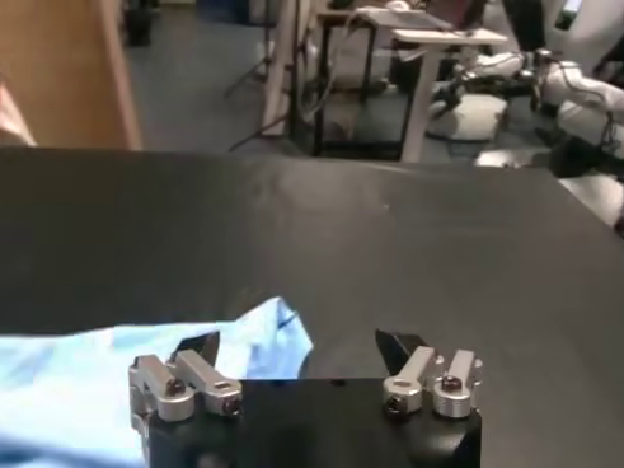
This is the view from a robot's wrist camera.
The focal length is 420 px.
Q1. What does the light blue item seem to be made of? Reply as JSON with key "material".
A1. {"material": "fabric"}

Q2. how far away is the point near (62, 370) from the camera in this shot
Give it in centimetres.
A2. 27.0 centimeters

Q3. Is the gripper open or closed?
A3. The gripper is open.

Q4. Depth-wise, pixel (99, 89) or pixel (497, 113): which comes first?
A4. pixel (99, 89)

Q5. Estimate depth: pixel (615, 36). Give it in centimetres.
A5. 141.4 centimeters

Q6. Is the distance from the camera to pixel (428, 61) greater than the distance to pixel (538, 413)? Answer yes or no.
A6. yes

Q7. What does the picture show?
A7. A robot gripper is over a dark table with a light blue cloth on it, with a laptop on a stand and robotic equipment in the background.

